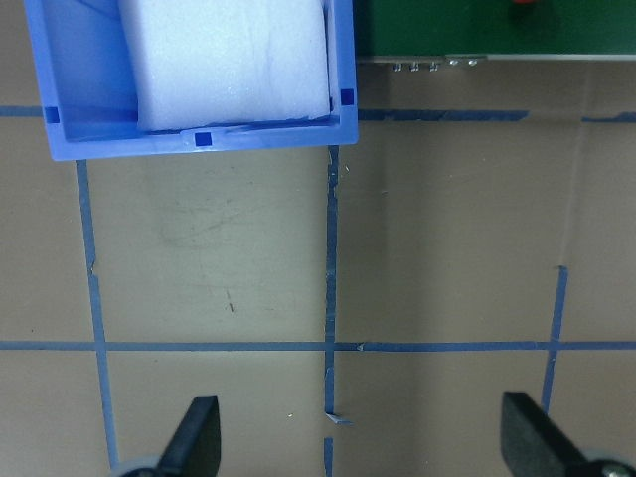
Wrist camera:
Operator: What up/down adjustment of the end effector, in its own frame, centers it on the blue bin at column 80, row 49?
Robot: up: 173 mm
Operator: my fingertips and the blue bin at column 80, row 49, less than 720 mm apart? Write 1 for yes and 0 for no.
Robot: 1
